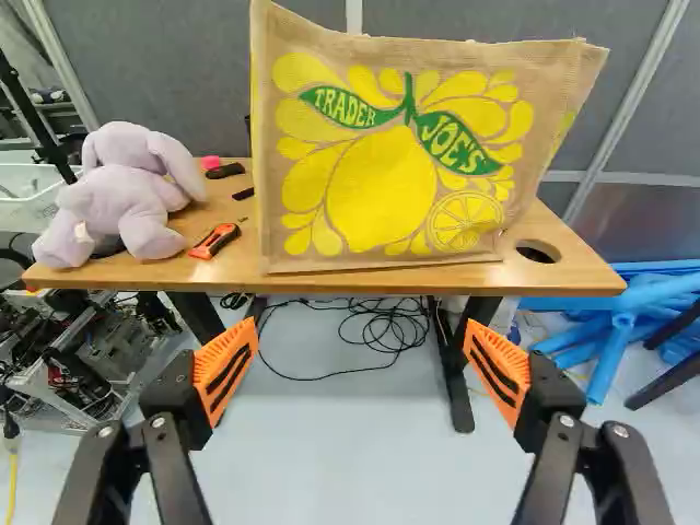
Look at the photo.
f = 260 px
- What's the depth of the spot at (x=310, y=167) in this frame? Give it in cm.
- 36.8 cm from the camera.
- I want to know how far the spot at (x=127, y=168) is from the camera. Give it in cm.
- Somewhere near 46.6 cm.
- What's the distance to the spot at (x=409, y=267) from the camera position? Give it in cm.
- Roughly 45.0 cm.
- What's the distance from my viewpoint to the spot at (x=417, y=244)? Give it in cm.
- It's about 43.1 cm away.
- How far from the camera would you say the spot at (x=232, y=108) is? Give it in cm.
- 87.0 cm or so.
